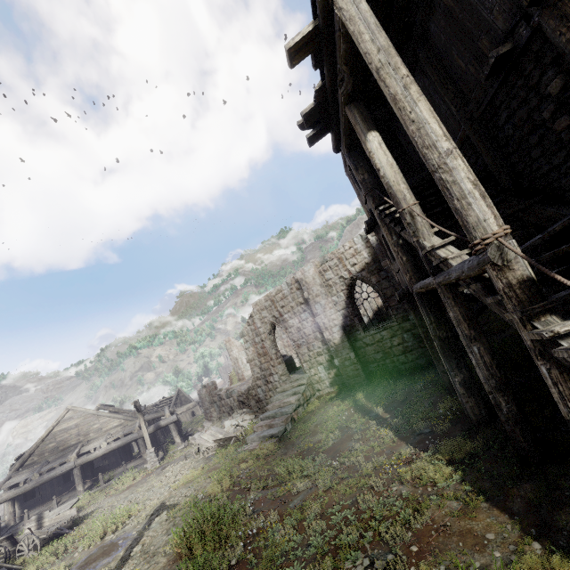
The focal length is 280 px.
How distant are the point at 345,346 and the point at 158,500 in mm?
11347

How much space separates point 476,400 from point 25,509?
27.3 meters

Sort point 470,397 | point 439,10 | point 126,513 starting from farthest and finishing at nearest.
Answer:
point 126,513
point 470,397
point 439,10

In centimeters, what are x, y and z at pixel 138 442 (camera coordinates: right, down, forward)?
(-1133, 1215, 2203)

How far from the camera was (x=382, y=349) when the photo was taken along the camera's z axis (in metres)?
15.2

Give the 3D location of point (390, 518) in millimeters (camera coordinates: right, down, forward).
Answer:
(2015, 4464, 5441)

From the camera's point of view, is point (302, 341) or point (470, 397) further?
point (302, 341)

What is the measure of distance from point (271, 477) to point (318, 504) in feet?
16.5

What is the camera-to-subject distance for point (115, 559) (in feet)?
28.7

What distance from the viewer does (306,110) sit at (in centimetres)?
761

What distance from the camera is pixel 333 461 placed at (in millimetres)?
10164

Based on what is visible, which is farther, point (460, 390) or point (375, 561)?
point (460, 390)

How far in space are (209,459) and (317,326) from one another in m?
9.57

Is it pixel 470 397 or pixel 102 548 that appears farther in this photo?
pixel 102 548

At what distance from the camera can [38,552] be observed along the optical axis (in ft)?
39.5

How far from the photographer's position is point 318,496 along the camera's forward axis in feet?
23.9

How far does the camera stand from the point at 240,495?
9445 millimetres

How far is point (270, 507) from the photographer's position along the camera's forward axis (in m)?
7.86

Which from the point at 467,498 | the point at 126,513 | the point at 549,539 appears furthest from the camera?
the point at 126,513

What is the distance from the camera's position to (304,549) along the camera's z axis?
18.3 feet

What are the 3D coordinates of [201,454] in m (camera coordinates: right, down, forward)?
(-4.84, 9.86, 16.56)

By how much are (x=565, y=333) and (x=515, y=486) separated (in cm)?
352

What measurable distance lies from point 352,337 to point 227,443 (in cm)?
967
